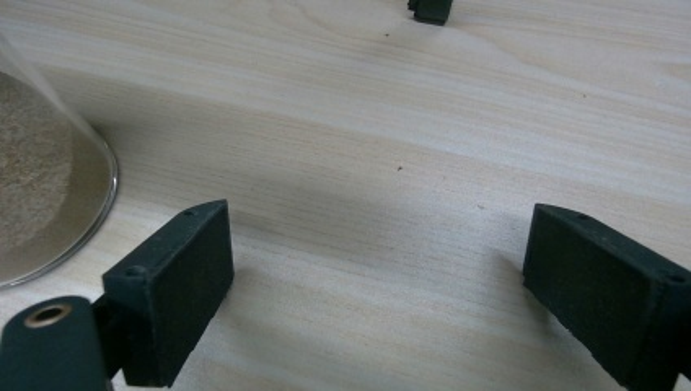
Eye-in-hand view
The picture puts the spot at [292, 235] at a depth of 0.11 m.
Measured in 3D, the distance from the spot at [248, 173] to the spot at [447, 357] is 0.08 m.
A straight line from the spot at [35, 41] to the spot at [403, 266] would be 0.18 m long.
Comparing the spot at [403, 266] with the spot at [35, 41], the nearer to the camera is the spot at [403, 266].
